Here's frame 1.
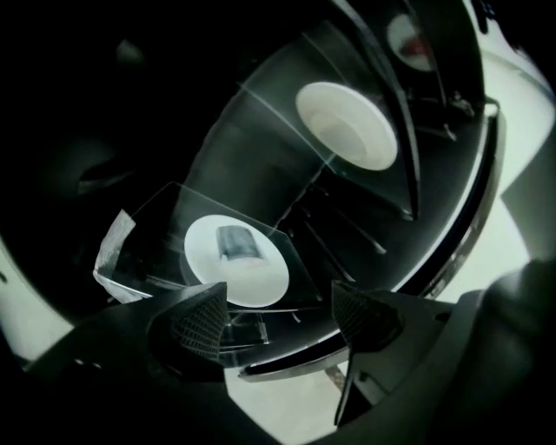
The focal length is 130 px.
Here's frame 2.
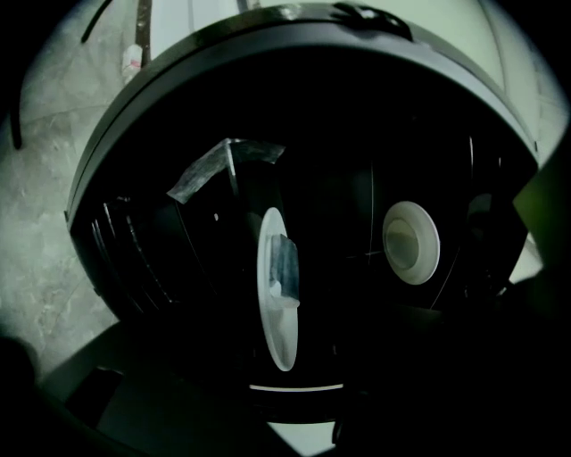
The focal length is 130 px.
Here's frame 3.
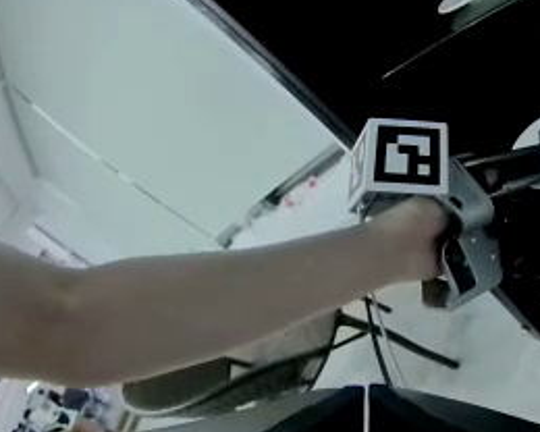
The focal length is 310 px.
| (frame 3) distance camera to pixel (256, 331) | 0.214 m |
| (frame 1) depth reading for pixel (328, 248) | 0.252 m |
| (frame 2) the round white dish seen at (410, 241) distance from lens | 0.172 m |
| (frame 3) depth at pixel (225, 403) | 0.494 m |
